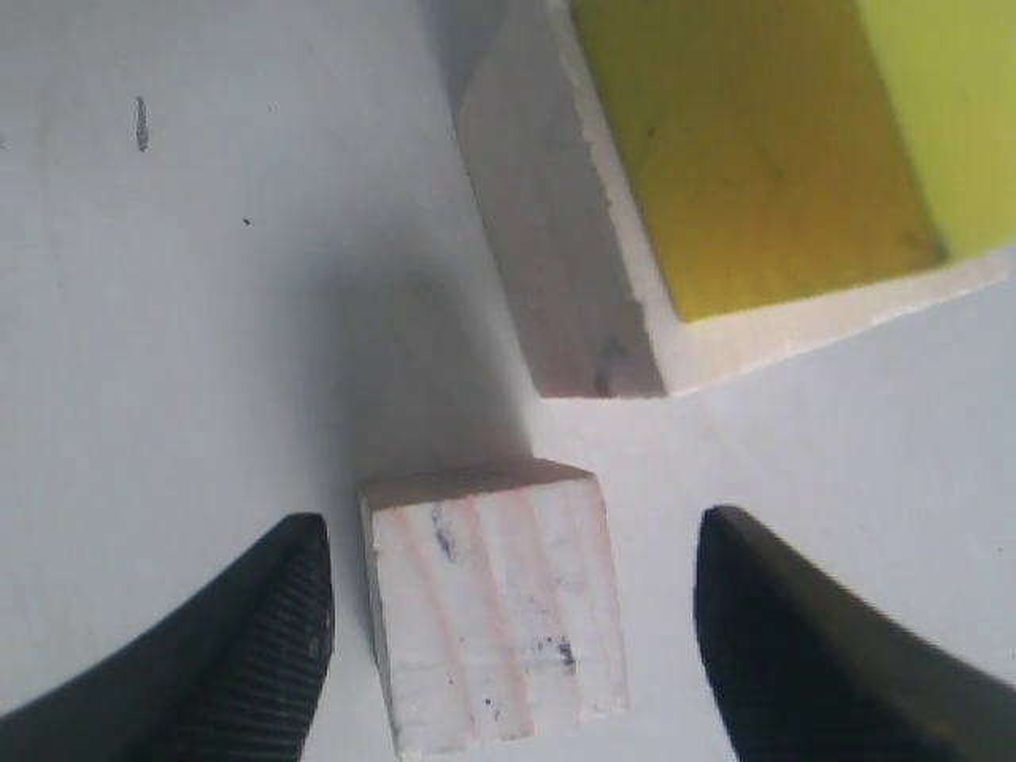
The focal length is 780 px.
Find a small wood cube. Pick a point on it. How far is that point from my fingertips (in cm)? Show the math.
Where the fingertips would meet: pixel (515, 570), depth ≈ 12.0 cm
Small wood cube: pixel (499, 642), depth ≈ 15.0 cm
Forward = object depth − fingertip depth = 15.0 − 12.0 = 3.0 cm
Right of the fingertips ≈ -0.3 cm
Down from the fingertips ≈ 2.2 cm
Total distance = √(forward² + right² + down²) = √(3.0² + (-0.3)² + 2.2²) = 3.7 cm
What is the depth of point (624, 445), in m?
0.225
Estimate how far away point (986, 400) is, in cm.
25.9
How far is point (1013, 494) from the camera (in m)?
0.259
